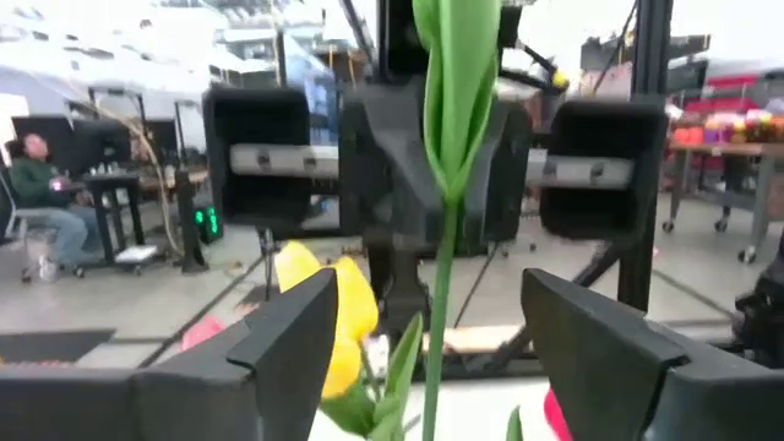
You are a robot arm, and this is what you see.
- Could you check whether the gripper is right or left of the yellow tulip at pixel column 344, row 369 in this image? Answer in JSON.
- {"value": "right"}
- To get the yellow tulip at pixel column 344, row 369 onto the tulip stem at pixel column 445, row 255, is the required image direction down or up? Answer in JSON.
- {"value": "up"}
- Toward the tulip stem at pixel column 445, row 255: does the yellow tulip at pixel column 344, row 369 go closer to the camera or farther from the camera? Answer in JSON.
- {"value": "closer"}
